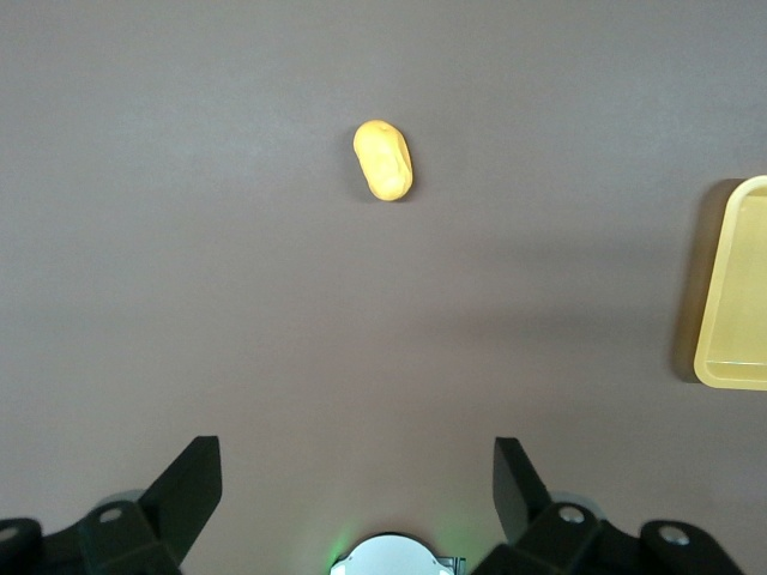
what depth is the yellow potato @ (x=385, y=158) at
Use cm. The depth is 50.0 cm.
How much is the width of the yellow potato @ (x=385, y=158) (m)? Maybe 0.056 m.
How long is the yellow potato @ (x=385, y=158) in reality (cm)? Around 8.8 cm, longest side.
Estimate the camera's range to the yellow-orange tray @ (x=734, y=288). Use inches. 22.3 in.
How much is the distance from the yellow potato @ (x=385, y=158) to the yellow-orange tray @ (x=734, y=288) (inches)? That's roughly 17.9 in.
